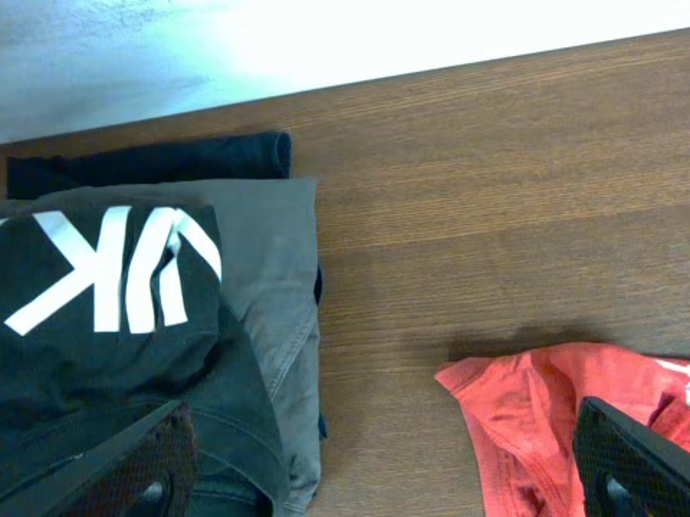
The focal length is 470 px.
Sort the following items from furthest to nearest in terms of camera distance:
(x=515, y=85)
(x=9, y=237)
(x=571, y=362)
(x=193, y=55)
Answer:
(x=515, y=85) → (x=193, y=55) → (x=571, y=362) → (x=9, y=237)

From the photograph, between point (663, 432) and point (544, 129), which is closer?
point (663, 432)

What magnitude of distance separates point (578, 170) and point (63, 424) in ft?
1.320

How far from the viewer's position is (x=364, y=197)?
0.394 metres

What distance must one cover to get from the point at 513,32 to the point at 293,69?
0.178 m

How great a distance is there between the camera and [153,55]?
0.354m

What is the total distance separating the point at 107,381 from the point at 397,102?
0.995 ft

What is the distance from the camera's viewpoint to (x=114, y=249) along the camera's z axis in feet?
0.963

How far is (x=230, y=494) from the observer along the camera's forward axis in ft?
0.933

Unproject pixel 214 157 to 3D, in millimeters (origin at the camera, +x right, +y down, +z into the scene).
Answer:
(-110, -86, 410)

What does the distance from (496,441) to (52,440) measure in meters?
0.275

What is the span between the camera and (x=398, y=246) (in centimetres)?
38.2

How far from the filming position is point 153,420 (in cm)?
8.6

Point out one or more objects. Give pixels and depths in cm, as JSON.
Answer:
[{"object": "grey garment", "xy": [283, 273], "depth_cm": 32.1}]

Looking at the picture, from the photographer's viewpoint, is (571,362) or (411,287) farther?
(411,287)

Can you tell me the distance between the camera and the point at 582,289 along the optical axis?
13.74 inches

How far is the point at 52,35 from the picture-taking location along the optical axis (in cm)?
32.4

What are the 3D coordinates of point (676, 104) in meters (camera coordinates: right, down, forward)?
(0.271, -0.127, 0.356)
